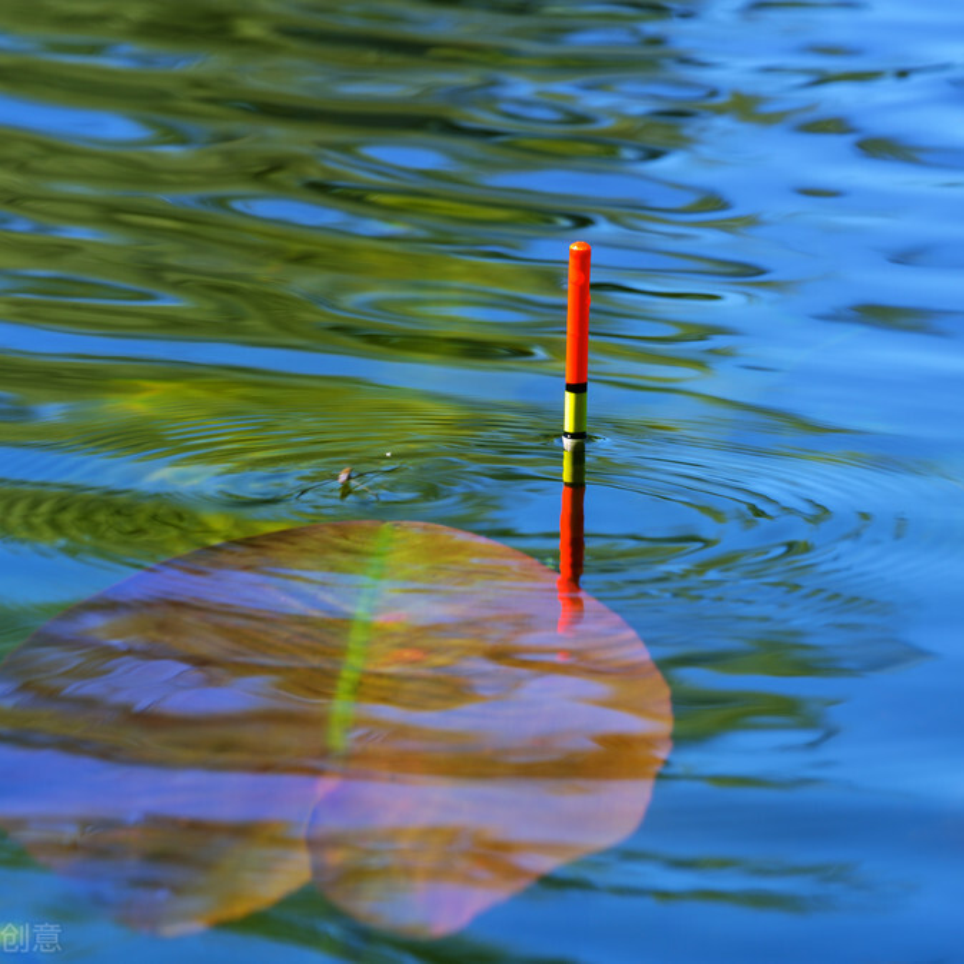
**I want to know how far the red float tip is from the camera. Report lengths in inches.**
27.2 inches.

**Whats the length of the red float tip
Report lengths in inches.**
2.3 inches.

